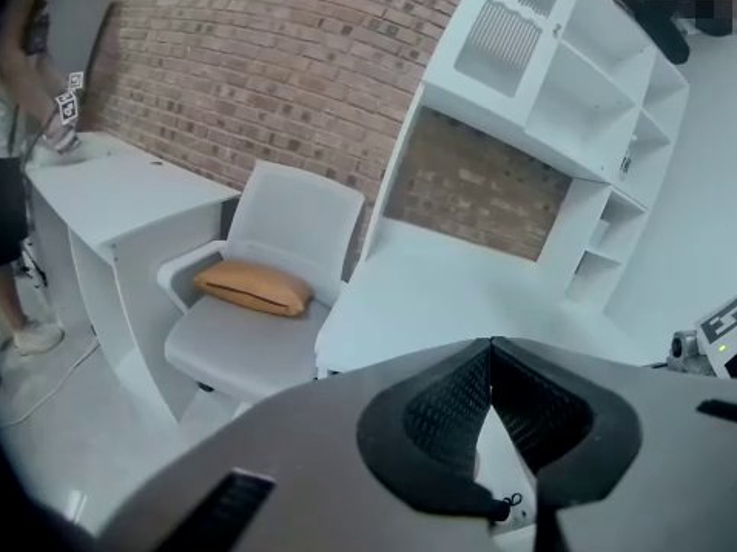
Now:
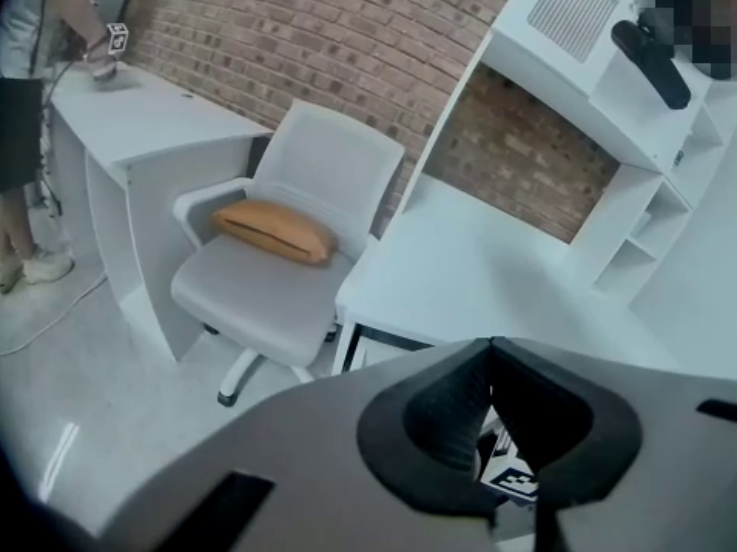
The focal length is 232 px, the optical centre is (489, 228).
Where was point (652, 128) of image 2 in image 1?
[594, 143]
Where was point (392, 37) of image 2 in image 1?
[340, 92]
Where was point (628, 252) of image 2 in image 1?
[591, 261]
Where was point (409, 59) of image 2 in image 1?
[358, 110]
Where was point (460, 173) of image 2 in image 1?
[420, 211]
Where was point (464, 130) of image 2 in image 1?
[419, 170]
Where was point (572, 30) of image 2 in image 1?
[500, 65]
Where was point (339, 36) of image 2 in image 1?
[291, 95]
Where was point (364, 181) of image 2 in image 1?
[330, 231]
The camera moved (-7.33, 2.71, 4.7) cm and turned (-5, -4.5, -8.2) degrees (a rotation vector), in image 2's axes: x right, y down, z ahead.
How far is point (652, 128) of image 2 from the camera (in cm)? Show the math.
In image 1: (594, 143)
Lens distortion: too large to triangulate
Depth: about 74.8 cm
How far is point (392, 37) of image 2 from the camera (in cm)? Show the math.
In image 1: (340, 92)
Lens distortion: too large to triangulate
Depth: about 61.9 cm
